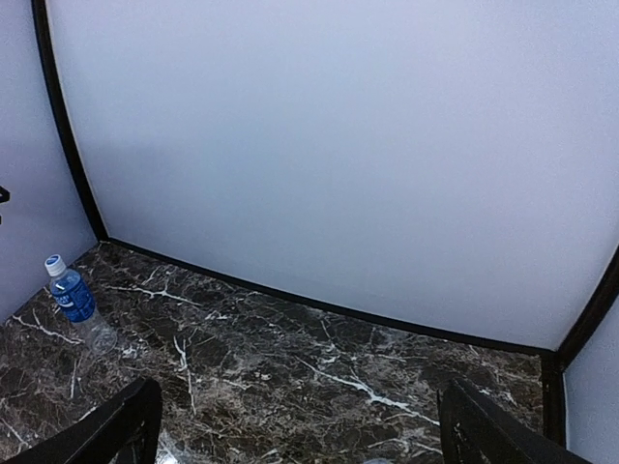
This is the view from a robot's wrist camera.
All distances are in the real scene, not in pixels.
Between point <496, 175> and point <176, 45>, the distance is 0.534 meters.
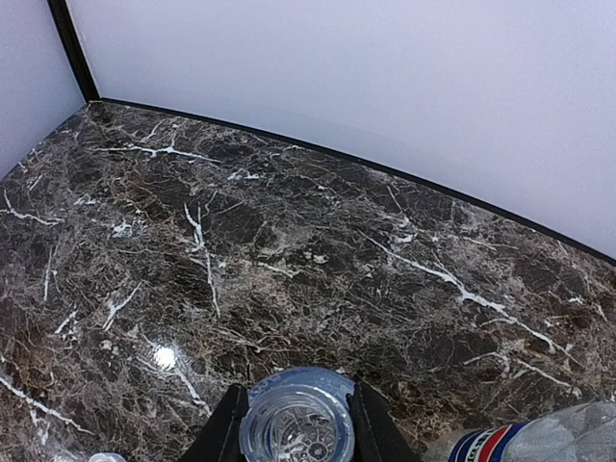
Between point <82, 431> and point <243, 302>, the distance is 0.226 meters.
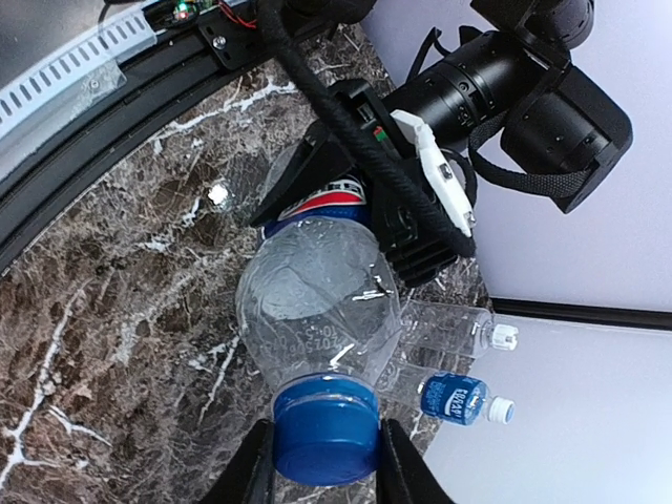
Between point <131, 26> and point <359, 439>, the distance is 0.382 meters.
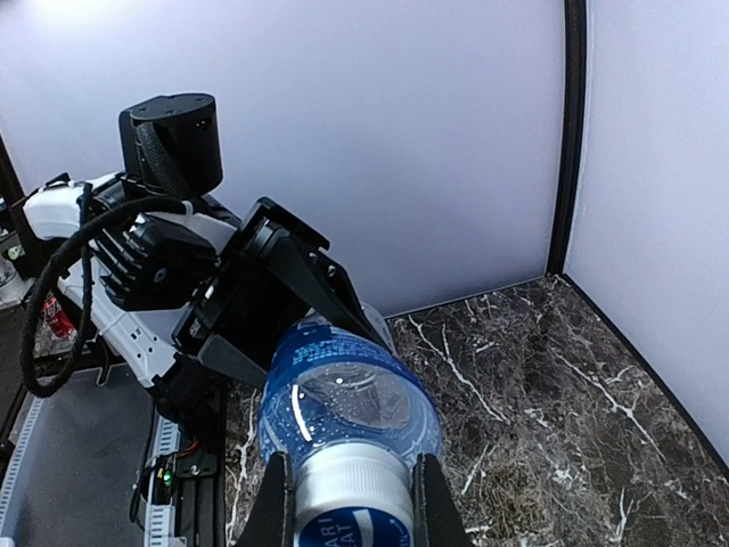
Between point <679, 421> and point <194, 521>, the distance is 0.744 meters.
